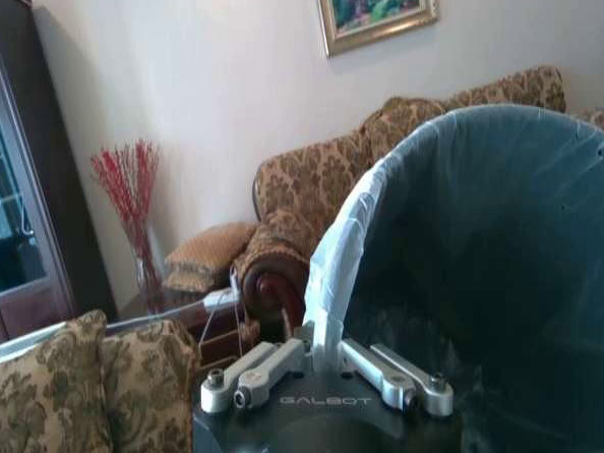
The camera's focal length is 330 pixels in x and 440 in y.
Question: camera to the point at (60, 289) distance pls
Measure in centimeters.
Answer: 190.9 cm

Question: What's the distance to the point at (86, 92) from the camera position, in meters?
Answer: 2.190 m

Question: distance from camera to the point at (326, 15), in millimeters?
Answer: 2247 mm

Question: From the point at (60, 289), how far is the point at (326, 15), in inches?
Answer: 83.2 in

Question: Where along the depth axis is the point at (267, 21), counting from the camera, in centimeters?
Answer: 222.7 cm

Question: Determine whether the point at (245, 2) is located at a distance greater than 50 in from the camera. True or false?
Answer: true

